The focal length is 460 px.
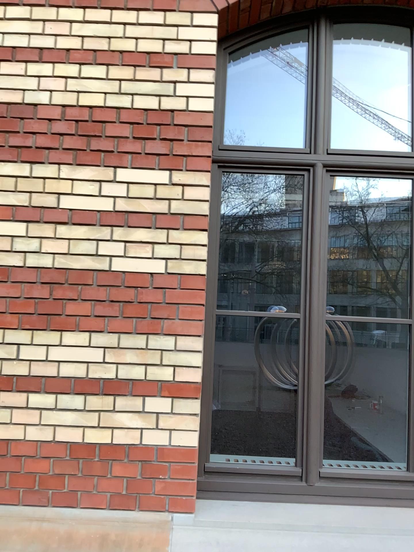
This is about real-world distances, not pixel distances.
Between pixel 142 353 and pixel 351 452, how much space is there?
2296 mm

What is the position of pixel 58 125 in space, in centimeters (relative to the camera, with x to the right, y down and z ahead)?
(-70, -69, 217)

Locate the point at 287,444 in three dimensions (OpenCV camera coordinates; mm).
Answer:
(491, 1061, 2795)

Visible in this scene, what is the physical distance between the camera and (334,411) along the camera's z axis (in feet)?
13.4

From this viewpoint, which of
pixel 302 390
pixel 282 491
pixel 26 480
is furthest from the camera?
pixel 302 390

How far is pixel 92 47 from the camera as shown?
2199 mm

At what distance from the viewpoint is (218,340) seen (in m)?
2.44

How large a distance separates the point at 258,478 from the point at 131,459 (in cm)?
65

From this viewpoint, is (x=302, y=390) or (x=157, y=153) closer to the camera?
(x=157, y=153)

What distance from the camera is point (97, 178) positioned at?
2150 mm

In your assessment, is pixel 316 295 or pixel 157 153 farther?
pixel 316 295

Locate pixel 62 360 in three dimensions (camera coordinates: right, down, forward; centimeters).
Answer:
(-65, 41, 208)

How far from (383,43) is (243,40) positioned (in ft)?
3.18

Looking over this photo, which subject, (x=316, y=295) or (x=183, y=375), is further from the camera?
(x=316, y=295)

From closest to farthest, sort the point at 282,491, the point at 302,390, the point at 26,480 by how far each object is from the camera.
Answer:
the point at 26,480 → the point at 282,491 → the point at 302,390

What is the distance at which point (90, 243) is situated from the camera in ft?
6.98

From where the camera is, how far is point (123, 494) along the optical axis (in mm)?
2027

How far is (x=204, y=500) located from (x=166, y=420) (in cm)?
44

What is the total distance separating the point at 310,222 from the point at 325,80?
2.61 feet

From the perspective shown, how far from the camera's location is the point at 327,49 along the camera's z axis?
2525 mm

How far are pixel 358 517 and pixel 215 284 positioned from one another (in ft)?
4.13

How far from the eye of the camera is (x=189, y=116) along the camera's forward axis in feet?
7.17

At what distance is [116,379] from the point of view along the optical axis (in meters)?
2.07
